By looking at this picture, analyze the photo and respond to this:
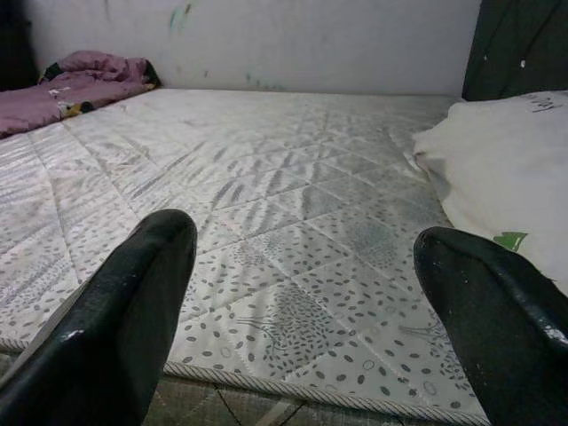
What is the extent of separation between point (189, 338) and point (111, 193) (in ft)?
1.23

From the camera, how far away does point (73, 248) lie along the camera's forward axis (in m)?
0.45

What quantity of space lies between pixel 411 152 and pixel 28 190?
29.52 inches

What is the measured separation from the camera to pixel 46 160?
2.453 ft

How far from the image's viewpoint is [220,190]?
0.61 m

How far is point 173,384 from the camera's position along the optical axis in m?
0.29

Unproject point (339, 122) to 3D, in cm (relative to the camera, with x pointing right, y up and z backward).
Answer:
(15.2, 25.9, -102.4)

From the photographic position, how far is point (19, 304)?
0.36 meters

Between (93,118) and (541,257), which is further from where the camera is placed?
(93,118)

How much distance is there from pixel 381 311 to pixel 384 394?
0.305 feet

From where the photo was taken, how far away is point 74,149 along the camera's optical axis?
31.92 inches

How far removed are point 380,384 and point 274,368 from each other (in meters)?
0.09

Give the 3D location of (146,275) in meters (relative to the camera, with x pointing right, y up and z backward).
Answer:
(-0.027, -0.012, -0.069)

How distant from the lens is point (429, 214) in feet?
1.79

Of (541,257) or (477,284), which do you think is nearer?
(477,284)

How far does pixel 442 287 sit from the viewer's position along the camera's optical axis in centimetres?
8.9

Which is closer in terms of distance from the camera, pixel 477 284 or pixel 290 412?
pixel 477 284
